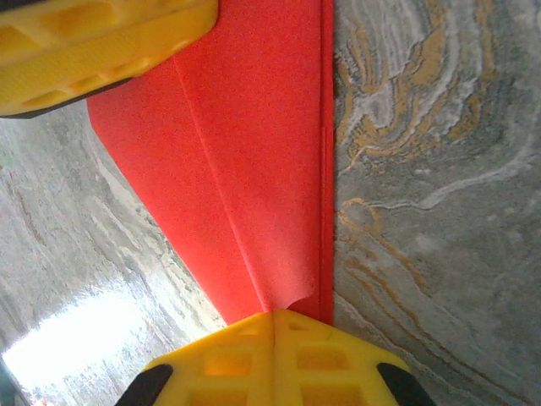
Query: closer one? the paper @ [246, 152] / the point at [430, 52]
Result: the point at [430, 52]
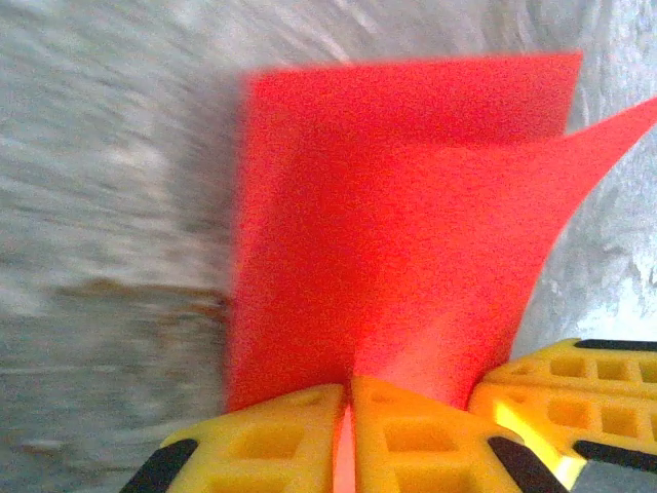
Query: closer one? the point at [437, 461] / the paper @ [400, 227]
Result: the point at [437, 461]
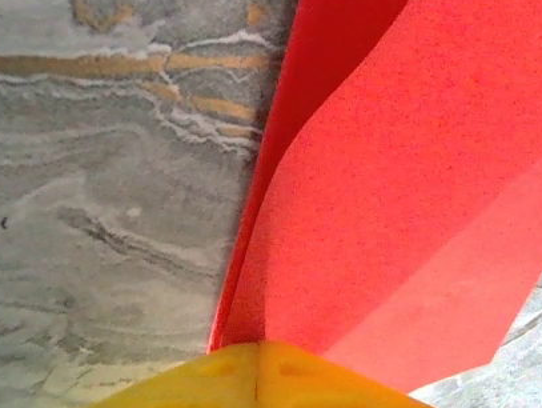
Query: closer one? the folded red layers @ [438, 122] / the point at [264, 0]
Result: the point at [264, 0]
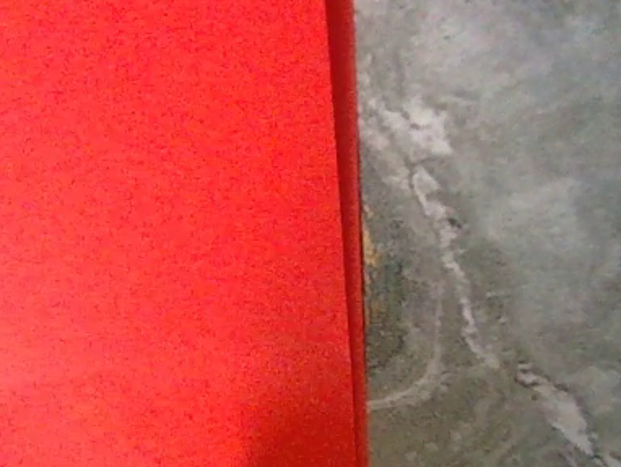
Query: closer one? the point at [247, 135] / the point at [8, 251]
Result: the point at [247, 135]
